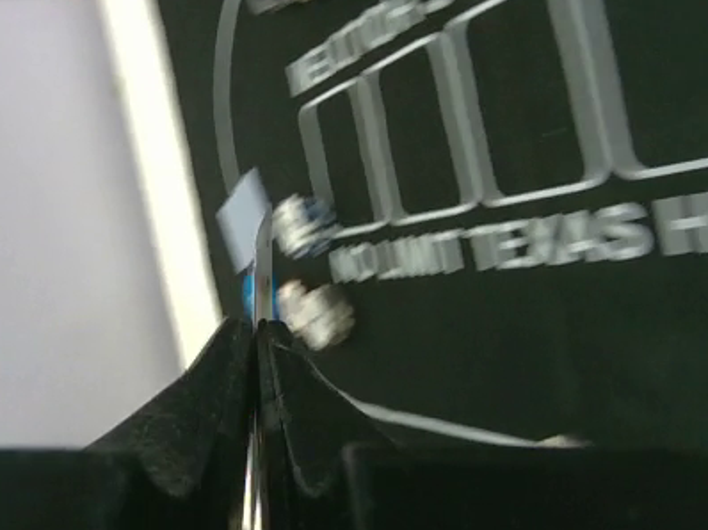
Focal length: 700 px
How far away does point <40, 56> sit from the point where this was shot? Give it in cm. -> 84.3 cm
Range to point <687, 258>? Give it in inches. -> 11.0 in
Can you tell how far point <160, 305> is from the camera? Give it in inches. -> 35.5 in
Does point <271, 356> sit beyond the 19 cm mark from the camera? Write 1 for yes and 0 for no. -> 0
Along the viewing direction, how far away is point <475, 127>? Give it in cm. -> 35.5 cm
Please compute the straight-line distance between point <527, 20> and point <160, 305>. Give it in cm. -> 69.1 cm
